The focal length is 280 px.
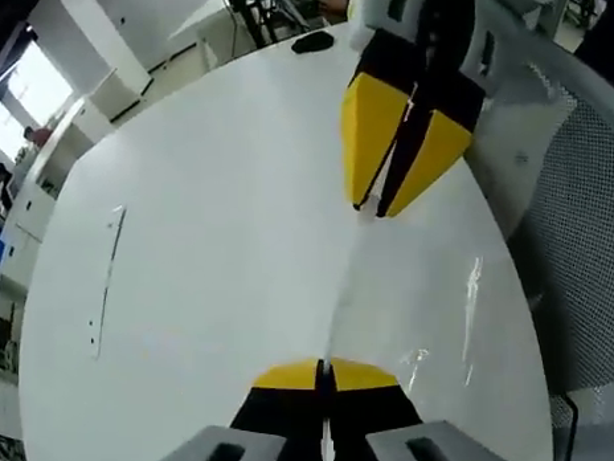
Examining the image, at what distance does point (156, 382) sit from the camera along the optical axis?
28.0 centimetres

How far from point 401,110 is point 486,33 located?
0.065 meters

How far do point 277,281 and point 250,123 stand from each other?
303 millimetres

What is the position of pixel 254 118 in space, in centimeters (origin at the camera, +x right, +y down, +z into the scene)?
(-9.5, -20.0, 47.0)

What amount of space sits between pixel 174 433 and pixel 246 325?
0.575ft

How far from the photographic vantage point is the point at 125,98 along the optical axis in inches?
117.59

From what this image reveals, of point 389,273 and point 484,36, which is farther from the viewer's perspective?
point 389,273

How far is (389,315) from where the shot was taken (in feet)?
0.791

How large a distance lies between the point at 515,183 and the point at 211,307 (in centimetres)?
37.7

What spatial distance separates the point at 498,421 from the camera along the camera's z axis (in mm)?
156

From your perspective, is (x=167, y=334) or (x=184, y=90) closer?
(x=167, y=334)

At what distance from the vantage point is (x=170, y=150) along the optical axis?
529 millimetres

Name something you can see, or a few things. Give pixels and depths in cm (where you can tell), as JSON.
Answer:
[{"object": "white table", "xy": [193, 240], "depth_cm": 37.1}, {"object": "clear plastic zip bag", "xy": [343, 293]}, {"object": "grey mesh chair", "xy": [610, 253]}]

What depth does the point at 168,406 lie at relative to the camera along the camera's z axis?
260 mm

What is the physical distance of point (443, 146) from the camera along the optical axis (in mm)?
103

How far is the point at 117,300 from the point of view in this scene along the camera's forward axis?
0.373m

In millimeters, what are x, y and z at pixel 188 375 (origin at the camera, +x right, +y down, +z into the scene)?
(-139, 167, 273)
